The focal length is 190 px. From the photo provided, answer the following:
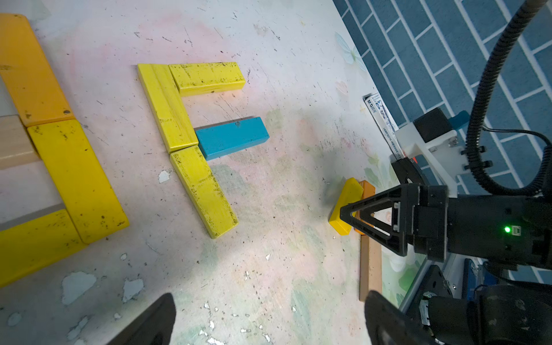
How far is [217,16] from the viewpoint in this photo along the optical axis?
0.283m

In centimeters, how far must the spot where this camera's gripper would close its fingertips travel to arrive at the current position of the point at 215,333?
12.2

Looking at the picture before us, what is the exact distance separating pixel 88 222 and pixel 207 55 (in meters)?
0.223

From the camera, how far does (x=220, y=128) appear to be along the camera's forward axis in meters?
0.220

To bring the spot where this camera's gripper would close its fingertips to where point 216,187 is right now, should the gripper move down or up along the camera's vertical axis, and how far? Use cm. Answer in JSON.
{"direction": "up", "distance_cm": 4.7}

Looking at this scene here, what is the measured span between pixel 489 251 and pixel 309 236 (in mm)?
164

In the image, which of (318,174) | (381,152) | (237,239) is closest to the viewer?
(237,239)

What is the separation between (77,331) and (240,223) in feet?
0.468

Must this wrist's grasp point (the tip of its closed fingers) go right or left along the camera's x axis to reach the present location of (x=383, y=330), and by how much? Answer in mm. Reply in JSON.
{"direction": "right", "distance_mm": 46}

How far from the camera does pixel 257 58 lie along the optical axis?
30.0 cm

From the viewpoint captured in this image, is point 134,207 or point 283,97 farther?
point 283,97

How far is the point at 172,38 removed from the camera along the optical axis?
9.29 inches

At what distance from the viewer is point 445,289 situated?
1.224ft

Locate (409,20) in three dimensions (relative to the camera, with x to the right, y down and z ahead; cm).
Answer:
(33.3, -36.5, 46.1)

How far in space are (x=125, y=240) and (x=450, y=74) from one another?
26.14 inches

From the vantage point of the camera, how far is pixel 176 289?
17.1 cm

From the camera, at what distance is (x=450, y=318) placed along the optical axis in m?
0.288

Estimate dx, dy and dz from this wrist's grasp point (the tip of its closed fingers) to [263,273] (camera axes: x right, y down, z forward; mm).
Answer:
(-7, 42, 119)

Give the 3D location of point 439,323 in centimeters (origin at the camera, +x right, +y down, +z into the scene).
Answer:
(26.2, 19.9, 29.6)

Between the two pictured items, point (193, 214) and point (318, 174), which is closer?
point (193, 214)

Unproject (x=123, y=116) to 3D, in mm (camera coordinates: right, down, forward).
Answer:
(-141, -62, 187)

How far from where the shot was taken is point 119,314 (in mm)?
148

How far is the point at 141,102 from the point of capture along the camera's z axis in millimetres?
199

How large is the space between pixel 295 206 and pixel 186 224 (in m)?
0.136

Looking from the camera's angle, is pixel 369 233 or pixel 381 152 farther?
pixel 381 152

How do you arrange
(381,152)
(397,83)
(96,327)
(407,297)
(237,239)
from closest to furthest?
1. (96,327)
2. (237,239)
3. (407,297)
4. (381,152)
5. (397,83)

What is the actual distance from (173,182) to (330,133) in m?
0.265
